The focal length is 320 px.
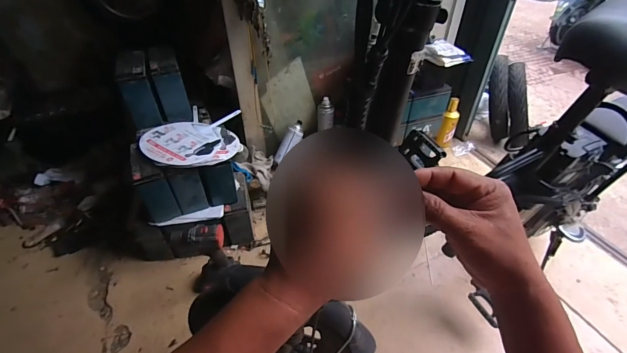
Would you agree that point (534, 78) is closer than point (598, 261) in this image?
No

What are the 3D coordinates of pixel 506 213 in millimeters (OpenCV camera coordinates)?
(178, 34, 300)

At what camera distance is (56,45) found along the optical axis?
1.504 meters

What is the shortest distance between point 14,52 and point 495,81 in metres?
2.033

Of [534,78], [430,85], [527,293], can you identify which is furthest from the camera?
[534,78]

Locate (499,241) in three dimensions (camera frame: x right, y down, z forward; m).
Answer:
(0.166, 0.058, 0.290)

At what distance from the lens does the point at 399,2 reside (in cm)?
23.6

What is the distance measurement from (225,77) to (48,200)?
0.815 m

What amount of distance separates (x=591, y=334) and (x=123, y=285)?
132.1cm

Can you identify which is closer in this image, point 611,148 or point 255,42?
point 611,148

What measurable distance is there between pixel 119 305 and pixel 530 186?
3.556 feet

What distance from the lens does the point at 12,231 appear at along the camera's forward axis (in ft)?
3.694

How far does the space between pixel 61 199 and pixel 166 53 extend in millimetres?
686

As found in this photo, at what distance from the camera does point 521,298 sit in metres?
0.287

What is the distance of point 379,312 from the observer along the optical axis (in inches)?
36.37

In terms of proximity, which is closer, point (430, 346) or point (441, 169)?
point (441, 169)

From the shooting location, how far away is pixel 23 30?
1.377 meters

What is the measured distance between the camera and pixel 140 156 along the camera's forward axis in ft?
2.865

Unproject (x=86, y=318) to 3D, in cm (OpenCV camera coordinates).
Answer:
(-62.3, 38.9, 88.9)

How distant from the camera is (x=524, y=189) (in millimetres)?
675

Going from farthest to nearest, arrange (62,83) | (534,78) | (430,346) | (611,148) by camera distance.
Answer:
(534,78), (62,83), (430,346), (611,148)

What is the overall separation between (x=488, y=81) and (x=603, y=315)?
0.913 metres

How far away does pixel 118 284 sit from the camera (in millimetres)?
971
